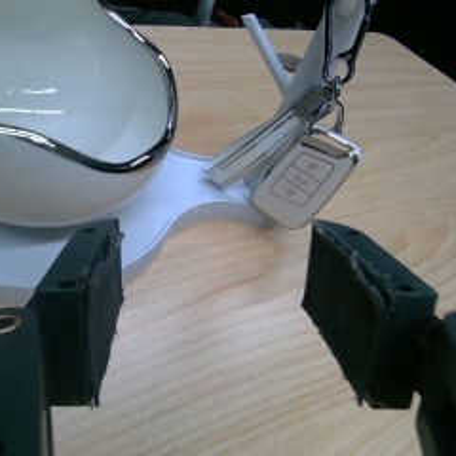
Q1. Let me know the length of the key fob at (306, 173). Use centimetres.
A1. 6.5 centimetres.

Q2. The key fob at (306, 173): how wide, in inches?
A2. 1.4 inches.

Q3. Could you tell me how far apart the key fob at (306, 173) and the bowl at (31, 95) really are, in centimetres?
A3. 16.7 centimetres.

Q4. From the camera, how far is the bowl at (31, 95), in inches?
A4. 9.5 inches.

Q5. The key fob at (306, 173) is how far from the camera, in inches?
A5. 9.3 inches.

